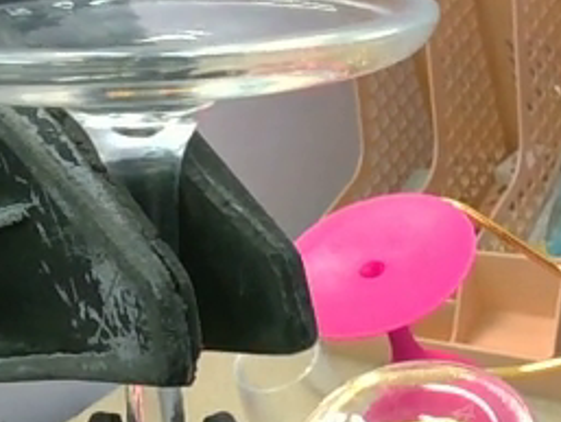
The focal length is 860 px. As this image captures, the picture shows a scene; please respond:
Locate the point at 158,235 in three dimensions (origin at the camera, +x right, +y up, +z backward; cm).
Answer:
(-1.6, -0.3, -11.1)

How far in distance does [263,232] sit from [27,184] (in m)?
0.036

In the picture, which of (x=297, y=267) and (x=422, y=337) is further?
(x=422, y=337)

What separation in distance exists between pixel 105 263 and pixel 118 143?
0.062 ft

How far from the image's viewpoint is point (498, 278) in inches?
27.96

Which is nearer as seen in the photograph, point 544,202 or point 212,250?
point 212,250

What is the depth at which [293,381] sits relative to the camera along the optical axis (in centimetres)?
54.6

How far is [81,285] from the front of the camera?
11.0cm

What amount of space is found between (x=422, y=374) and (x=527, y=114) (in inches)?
22.82

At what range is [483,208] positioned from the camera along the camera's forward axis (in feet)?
2.881

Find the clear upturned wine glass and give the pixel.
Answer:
[129, 38]

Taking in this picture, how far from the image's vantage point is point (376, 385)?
0.263m

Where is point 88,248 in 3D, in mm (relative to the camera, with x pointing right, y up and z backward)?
(-24, -5, -106)

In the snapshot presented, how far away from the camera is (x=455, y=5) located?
844 millimetres

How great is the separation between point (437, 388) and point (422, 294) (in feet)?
0.166

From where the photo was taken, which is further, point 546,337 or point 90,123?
point 546,337

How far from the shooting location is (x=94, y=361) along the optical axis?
0.111m

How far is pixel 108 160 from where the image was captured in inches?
4.44
